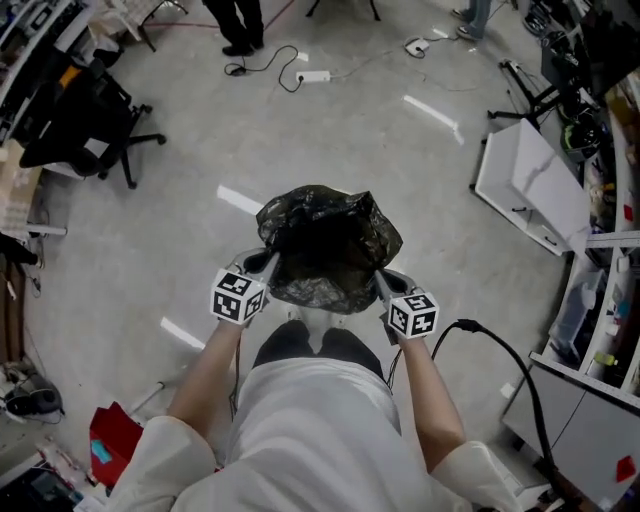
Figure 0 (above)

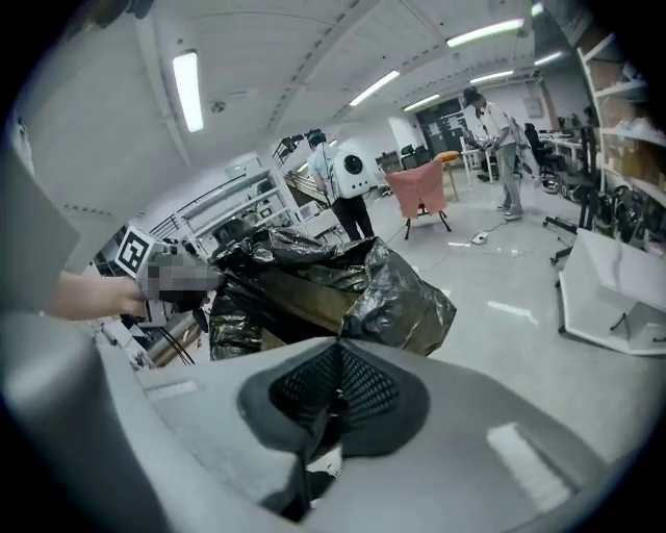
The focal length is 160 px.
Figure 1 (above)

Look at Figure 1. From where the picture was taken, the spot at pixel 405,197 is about 5 ft away.
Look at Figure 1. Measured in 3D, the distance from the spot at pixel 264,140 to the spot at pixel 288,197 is 5 ft.
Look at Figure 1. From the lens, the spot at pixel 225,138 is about 7 ft away.
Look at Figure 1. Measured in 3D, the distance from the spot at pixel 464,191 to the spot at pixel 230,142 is 17 ft.
